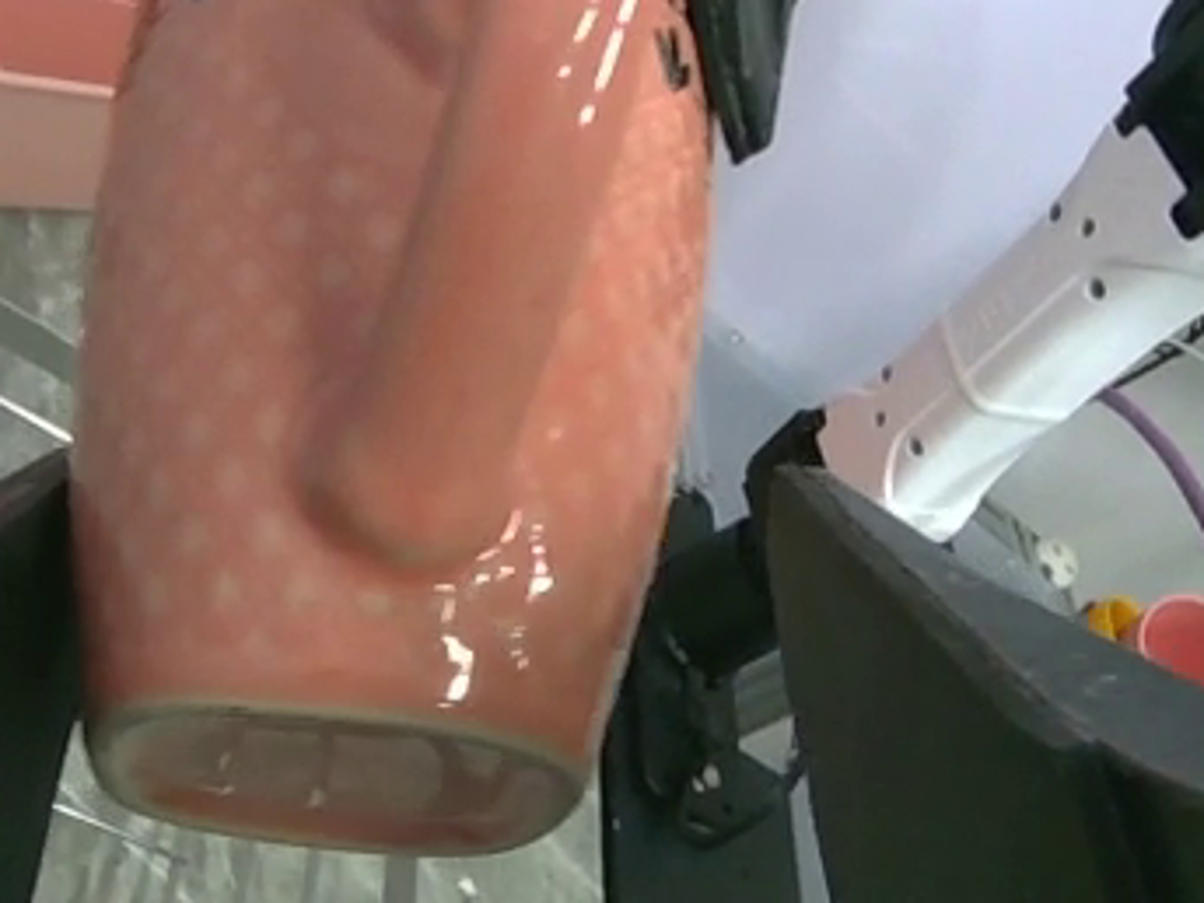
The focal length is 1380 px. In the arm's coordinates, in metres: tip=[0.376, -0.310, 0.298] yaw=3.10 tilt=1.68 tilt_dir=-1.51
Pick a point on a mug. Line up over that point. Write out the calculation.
Mug: pixel (418, 334)
Where the gripper would land: (441, 486)
Offset right in the image ≈ -0.029 m
Offset up in the image ≈ -0.024 m (measured in the arm's xy plane; from this camera angle, the point appears above the landing spot)
Image right, in the arm's axes = (cos(yaw), sin(yaw)) = (cos(3.10), sin(3.10)) = (-0.999, 0.042)
Image up, in the arm's axes = (-sin(yaw), cos(yaw)) = (-0.042, -0.999)
Move = offset right · image right + offset up · image up = -0.029 · (-0.999, 0.042) + (-0.024) · (-0.042, -0.999) = (0.030, 0.023) m
Target = tip + move = (0.376, -0.310) + (0.030, 0.023) = (0.406, -0.287) m
Distance to move = √(0.030² + 0.023²) = 0.038 m
Already lined up (within 0.02 m)? 0.038 ≥ 0.02, so no
